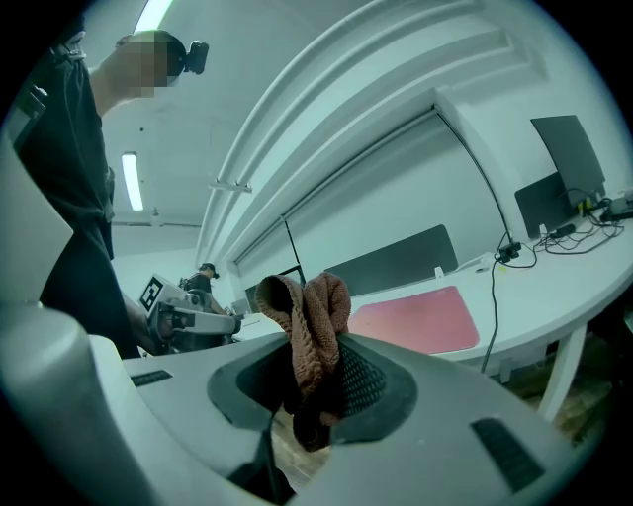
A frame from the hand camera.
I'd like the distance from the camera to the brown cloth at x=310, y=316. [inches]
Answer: 3.7 in.
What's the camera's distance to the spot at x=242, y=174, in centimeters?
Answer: 120.7 cm.
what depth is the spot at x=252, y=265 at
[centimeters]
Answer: 237.7 cm.
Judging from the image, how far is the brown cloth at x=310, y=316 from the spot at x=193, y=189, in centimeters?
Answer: 321.3 cm.
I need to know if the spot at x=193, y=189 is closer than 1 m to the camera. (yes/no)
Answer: No.
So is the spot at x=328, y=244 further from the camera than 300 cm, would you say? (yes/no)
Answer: No.
